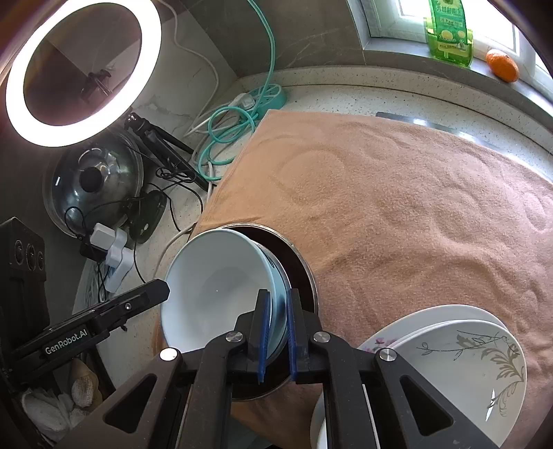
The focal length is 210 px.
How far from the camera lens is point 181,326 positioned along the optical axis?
0.504 ft

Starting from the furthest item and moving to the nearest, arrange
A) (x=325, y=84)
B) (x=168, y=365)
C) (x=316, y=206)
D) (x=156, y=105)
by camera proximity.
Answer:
(x=325, y=84) > (x=156, y=105) > (x=316, y=206) > (x=168, y=365)

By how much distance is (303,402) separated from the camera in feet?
0.526

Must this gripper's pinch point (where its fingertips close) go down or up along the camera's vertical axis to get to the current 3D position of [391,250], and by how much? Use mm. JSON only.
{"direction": "up", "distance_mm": 27}

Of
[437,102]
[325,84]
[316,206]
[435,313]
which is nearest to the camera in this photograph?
[435,313]

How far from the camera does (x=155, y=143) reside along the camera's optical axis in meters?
0.298

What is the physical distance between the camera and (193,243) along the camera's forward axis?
0.157 meters

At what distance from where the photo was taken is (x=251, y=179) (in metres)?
0.286

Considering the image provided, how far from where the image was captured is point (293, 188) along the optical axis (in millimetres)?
252

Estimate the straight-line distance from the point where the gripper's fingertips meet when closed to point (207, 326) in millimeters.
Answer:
75

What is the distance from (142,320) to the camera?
32.7cm

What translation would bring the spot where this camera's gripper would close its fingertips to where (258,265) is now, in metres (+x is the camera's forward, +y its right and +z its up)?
(0.019, -0.015, 0.019)

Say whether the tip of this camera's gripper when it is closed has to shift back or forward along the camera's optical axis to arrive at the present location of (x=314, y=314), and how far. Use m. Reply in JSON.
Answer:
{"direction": "back", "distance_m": 0.032}

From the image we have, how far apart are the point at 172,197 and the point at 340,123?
1.186ft

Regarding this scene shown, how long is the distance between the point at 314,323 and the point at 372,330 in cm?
10.9

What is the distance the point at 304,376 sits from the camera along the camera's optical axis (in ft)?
0.213

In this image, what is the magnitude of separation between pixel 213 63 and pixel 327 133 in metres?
0.403

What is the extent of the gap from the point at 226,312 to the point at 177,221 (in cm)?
28.3

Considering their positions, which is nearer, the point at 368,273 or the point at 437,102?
the point at 368,273

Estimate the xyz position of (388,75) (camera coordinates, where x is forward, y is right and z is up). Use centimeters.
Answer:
(27.8, 21.3, 31.8)

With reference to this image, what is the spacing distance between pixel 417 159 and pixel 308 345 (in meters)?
0.242

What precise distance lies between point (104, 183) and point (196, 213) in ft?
1.014

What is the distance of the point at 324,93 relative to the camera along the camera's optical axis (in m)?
0.366

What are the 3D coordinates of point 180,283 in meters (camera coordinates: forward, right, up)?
(0.163, -0.082, -0.036)

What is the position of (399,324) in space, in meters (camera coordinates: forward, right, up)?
(0.136, 0.094, -0.065)

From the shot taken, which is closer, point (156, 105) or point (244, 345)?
point (244, 345)

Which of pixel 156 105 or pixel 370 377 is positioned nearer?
pixel 370 377
